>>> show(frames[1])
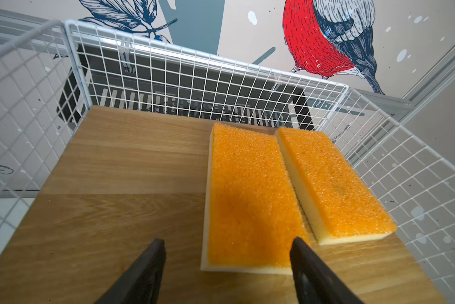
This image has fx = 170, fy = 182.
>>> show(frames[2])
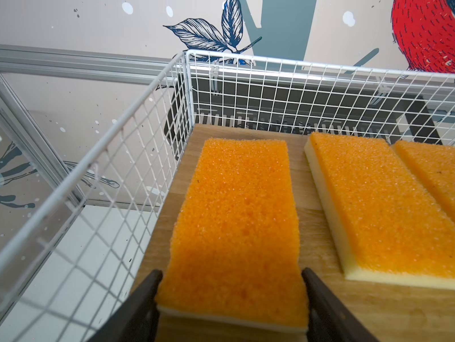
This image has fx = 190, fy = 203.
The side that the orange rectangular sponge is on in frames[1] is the right.
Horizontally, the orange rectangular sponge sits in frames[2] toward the right.
